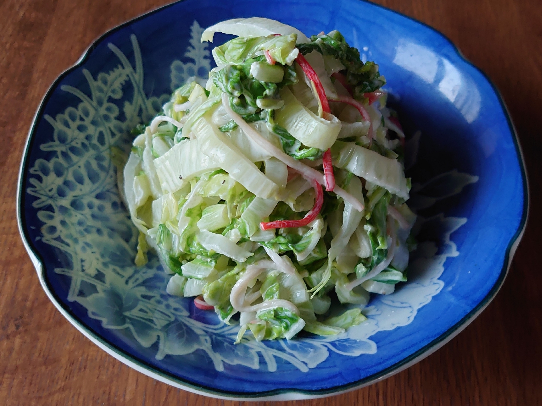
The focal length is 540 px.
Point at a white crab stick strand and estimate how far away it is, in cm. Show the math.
Pixel: (285, 157)
Edges: (222, 104), (361, 210)
Apparent size = √((361 − 222)² + (210 − 104)²) = 175 px
True size ≈ 6.4 cm
Depth = focal length × true size ÷ apparent size = 540 × 6.4 ÷ 175 = 19.7 cm
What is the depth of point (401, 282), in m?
0.227
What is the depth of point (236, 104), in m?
0.193
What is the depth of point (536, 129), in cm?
27.3
